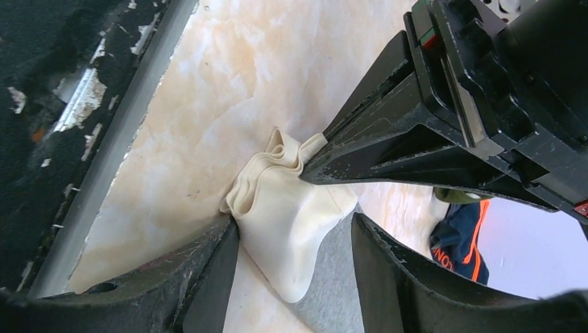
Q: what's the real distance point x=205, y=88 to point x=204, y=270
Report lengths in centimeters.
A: 6.7
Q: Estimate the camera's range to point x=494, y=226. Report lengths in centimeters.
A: 69.6
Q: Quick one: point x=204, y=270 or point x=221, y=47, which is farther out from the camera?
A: point x=221, y=47
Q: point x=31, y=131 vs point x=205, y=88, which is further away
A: point x=205, y=88
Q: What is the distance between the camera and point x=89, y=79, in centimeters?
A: 9.6
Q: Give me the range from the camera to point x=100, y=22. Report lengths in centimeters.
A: 9.6
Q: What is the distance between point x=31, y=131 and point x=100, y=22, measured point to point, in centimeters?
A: 3.4
